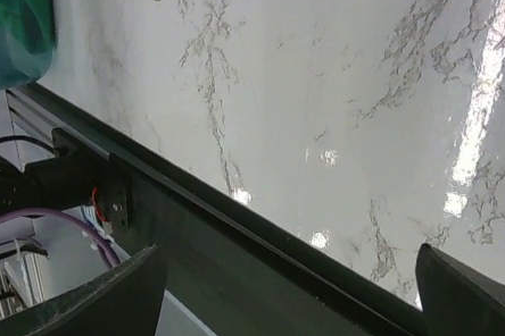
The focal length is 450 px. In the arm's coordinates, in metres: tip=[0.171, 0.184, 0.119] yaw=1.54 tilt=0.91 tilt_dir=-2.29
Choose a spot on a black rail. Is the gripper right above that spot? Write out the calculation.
Black rail: at (310, 308)
Where the gripper would land: (444, 184)
Error right in the picture ≈ -0.092 m
Error up in the picture ≈ -0.115 m
Picture right, in the arm's axes = (cos(yaw), sin(yaw)) = (cos(1.54), sin(1.54)) = (0.031, 1.000)
Picture up, in the arm's axes = (-sin(yaw), cos(yaw)) = (-1.000, 0.031)
Move = error right × picture right + error up × picture up = -0.092 × (0.031, 1.000) + (-0.115) × (-1.000, 0.031) = (0.112, -0.096) m
New position = tip + move = (0.171, 0.184) + (0.112, -0.096) = (0.283, 0.088) m
Distance to move = √(0.112² + (-0.096)²) = 0.148 m
Lined up (within 0.02 m)? 0.148 ≥ 0.02, so no
